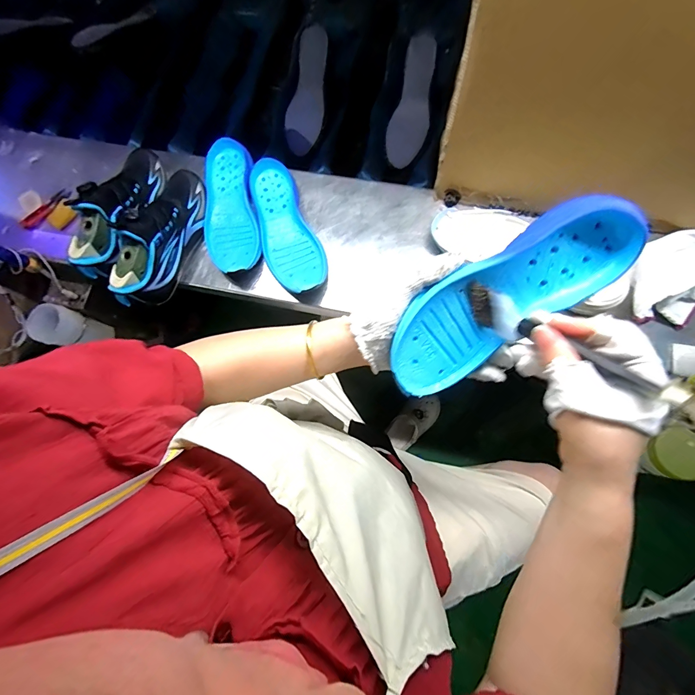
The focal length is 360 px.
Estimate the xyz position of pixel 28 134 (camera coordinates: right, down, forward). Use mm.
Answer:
(-611, -407, 691)

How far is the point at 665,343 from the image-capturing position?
52.9 cm

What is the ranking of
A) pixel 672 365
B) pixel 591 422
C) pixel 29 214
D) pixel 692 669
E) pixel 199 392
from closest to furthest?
pixel 591 422, pixel 199 392, pixel 672 365, pixel 29 214, pixel 692 669

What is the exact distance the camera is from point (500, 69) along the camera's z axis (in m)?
0.41

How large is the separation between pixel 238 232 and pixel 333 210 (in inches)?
6.43

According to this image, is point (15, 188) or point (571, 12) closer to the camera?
point (571, 12)

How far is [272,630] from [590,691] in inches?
9.43

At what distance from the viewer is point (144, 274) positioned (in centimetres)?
53.5

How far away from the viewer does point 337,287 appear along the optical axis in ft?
1.93

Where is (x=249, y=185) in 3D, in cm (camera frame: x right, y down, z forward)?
(-16.3, -26.9, 59.9)

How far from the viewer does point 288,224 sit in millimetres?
593

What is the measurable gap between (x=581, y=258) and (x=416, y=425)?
91.0 cm

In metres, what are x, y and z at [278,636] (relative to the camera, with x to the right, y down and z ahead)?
(-0.037, 0.155, 0.194)

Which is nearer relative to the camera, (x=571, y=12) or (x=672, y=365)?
(x=571, y=12)

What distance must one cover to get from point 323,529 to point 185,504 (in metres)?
0.08

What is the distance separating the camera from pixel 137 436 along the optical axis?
0.22 m

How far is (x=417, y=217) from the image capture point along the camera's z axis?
59.9 centimetres

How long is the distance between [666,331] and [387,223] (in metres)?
0.45

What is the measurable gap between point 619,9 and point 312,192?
0.42 meters

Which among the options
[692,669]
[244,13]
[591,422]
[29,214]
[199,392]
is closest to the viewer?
[591,422]

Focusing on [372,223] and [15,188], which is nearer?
[372,223]

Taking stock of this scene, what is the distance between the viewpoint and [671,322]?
0.53m

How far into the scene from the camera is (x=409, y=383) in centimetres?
33.6
